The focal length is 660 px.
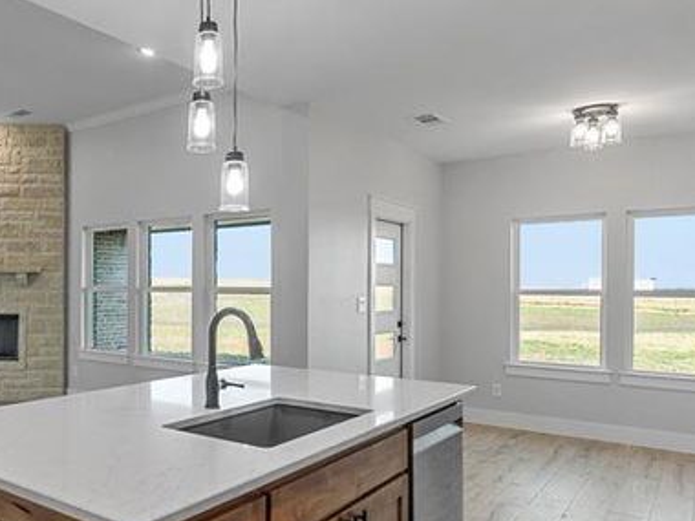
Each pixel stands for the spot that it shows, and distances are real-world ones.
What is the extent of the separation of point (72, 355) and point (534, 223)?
468 centimetres

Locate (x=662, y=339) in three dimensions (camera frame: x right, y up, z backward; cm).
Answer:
(241, -66, -629)

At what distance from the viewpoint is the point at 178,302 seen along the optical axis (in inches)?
229

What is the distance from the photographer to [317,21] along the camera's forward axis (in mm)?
3287

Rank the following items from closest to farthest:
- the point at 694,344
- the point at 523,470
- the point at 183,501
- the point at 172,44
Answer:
the point at 183,501
the point at 172,44
the point at 523,470
the point at 694,344

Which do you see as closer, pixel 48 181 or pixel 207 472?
pixel 207 472

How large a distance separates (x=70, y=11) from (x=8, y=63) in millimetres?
2050

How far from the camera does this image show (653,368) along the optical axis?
6.28m

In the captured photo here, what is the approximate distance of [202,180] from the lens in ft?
18.1

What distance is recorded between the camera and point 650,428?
6232 mm

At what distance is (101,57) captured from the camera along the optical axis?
446 centimetres

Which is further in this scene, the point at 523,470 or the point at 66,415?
the point at 523,470

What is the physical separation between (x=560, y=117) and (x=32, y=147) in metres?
4.79

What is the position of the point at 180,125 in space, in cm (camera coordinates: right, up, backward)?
(-152, 120, -563)

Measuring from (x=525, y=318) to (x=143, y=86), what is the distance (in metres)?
4.11

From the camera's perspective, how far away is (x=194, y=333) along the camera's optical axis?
18.4ft

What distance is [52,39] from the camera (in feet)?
13.2

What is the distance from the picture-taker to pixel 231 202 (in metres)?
2.56

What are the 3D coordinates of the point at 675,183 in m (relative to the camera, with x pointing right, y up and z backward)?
(2.49, 0.62, -6.29)

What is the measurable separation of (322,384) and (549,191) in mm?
4324

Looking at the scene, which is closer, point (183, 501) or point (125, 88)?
point (183, 501)

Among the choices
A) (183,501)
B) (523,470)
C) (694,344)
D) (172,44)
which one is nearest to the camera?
(183,501)

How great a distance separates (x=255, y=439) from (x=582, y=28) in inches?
103
